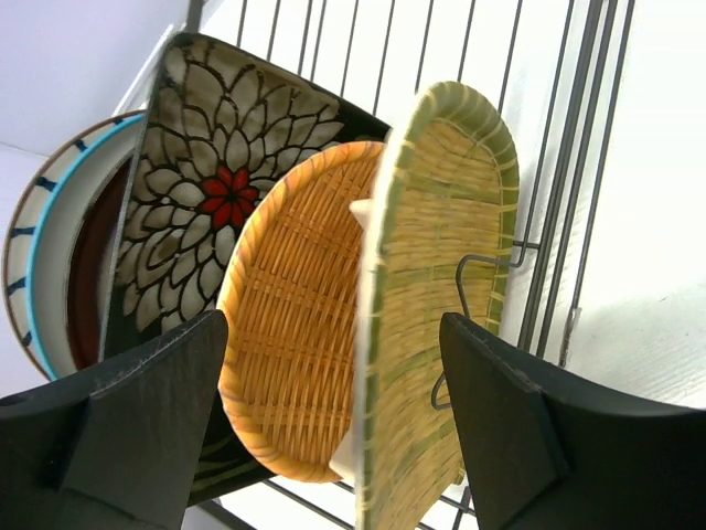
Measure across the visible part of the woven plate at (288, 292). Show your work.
Actual span ≈ 13.9 cm
Edge pixels: (271, 469), (308, 160)
Apparent span = √((308 - 271)² + (469 - 160)²) = 311 px
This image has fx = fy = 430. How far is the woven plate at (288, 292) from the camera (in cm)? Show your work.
Distance = focal length × actual span / apparent span = 430 × 13.9 / 311 = 19.2 cm
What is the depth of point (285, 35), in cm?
37.6
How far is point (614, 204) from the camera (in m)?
0.25
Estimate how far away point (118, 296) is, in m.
0.15
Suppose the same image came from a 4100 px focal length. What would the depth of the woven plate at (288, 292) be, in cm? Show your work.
Distance = focal length × actual span / apparent span = 4100 × 13.9 / 311 = 183.2 cm
